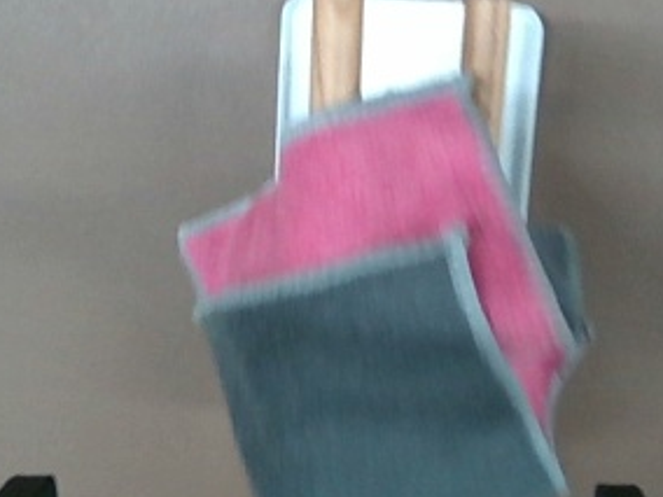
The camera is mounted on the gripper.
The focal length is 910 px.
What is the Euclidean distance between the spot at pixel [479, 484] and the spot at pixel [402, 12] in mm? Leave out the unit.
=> 192
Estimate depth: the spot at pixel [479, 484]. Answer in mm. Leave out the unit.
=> 249
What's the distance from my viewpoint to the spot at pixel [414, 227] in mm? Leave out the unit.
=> 249
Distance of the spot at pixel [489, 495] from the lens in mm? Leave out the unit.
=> 249
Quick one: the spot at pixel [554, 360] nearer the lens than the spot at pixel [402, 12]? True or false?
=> True
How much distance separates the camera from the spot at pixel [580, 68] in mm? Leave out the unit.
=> 366
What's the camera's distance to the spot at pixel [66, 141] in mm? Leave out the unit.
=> 396
